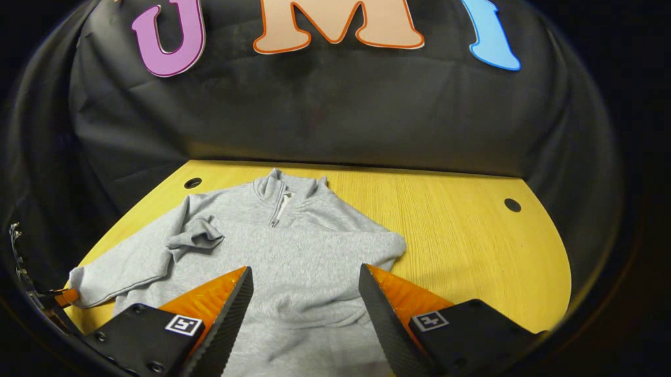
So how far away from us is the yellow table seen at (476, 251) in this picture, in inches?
12.4 inches

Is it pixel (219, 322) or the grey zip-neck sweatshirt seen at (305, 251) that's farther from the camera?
the grey zip-neck sweatshirt seen at (305, 251)

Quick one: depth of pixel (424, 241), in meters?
0.350 meters

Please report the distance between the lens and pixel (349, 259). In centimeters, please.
28.2 centimeters

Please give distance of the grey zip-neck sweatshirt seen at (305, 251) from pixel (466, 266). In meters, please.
0.279 meters

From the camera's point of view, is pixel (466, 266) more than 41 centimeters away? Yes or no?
no

